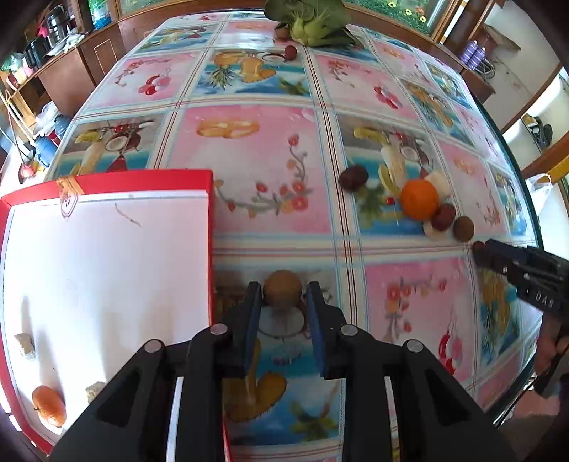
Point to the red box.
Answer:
(210, 213)

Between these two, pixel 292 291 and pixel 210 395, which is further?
pixel 292 291

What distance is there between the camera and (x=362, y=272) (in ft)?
0.467

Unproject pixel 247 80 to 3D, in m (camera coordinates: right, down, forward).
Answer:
(-0.038, -0.168, 0.194)

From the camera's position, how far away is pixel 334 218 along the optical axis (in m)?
0.153

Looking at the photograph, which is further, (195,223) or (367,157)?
(367,157)

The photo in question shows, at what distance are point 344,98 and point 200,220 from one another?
0.198 meters

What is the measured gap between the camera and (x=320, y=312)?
0.290 ft

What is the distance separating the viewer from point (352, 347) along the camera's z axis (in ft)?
0.216

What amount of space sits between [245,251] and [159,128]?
0.466 feet

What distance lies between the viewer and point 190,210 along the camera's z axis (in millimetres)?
135

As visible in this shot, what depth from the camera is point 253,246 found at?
0.456ft

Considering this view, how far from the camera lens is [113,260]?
0.375ft

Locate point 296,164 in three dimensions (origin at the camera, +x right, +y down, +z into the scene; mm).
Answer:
(11, -54, 163)

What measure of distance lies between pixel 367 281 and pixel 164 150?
0.618 feet

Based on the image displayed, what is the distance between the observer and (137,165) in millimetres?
146

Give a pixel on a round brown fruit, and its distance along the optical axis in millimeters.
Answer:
[283,289], 120 millimeters

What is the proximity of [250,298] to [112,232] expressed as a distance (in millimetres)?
111

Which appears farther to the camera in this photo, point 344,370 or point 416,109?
point 416,109
